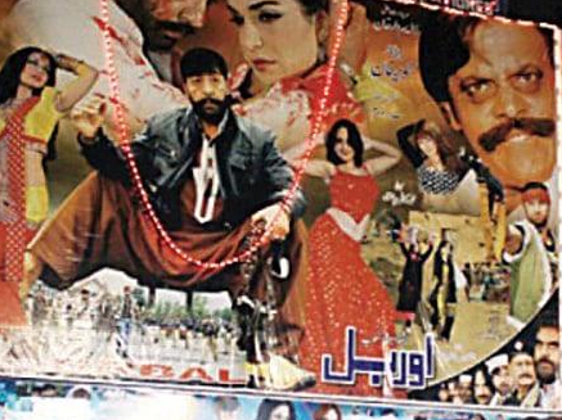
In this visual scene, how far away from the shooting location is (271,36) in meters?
27.3

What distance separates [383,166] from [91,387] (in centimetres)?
835

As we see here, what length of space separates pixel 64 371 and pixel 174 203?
4259mm

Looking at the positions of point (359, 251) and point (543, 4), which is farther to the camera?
point (543, 4)

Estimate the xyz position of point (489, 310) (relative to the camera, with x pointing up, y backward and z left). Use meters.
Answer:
(-2.28, -27.48, -4.73)

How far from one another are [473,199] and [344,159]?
3.33 metres

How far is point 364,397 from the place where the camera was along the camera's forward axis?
25.9m

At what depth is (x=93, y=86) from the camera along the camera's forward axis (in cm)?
2534

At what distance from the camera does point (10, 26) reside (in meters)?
25.0

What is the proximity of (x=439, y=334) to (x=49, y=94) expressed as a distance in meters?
10.00

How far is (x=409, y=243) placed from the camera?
27.3m

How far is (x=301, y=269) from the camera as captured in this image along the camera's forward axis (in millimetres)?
26237

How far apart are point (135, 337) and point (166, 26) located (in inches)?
270

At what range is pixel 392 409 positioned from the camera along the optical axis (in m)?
26.3

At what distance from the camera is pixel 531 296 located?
27971 mm

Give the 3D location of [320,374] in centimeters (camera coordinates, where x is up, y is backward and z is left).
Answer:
(-353, -2585, -85)

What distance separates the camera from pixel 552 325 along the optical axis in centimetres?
2799

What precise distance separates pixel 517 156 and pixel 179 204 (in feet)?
27.8

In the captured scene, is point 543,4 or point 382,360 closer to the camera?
point 382,360

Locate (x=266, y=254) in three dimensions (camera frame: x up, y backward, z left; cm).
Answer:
(-97, -2601, 31)
